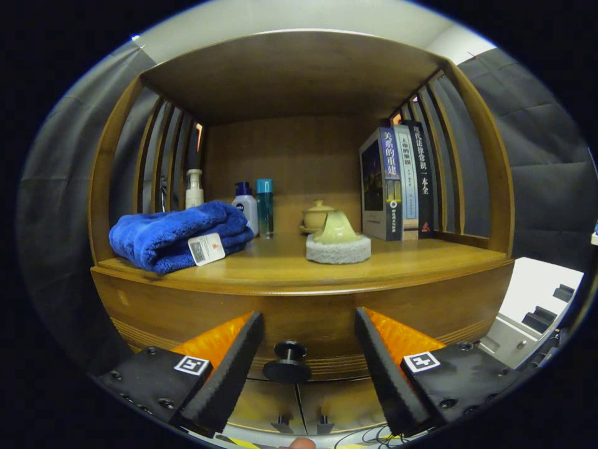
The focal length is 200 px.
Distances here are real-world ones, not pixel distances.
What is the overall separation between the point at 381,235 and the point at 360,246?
178 millimetres

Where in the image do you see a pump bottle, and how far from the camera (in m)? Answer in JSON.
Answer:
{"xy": [194, 189], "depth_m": 0.438}

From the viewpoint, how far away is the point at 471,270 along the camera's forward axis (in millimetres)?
148

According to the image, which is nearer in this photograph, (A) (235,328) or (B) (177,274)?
(A) (235,328)

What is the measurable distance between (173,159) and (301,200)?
1.122 ft

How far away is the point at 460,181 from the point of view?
0.816ft

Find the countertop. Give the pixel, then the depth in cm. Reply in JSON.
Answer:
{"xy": [279, 265], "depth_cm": 21.4}

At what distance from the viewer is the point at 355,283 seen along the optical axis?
15.7 cm

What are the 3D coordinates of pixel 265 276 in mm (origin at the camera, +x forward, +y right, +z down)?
(176, -31, 53)

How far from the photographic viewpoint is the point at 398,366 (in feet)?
0.203

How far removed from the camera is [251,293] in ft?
0.506

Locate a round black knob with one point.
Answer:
[288,362]

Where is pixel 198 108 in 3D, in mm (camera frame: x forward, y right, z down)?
(397, -264, -345)

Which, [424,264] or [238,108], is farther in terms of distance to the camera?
[238,108]

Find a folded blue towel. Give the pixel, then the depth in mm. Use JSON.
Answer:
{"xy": [173, 234], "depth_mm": 177}

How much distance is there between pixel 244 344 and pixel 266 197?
1.251 ft

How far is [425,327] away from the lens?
0.149 m

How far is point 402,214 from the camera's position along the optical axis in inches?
13.17

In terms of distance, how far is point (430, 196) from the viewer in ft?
1.069

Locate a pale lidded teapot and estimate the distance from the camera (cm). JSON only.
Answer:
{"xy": [317, 215], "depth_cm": 43.9}

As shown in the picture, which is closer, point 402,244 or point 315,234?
point 315,234

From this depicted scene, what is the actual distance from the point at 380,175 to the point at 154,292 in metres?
0.406
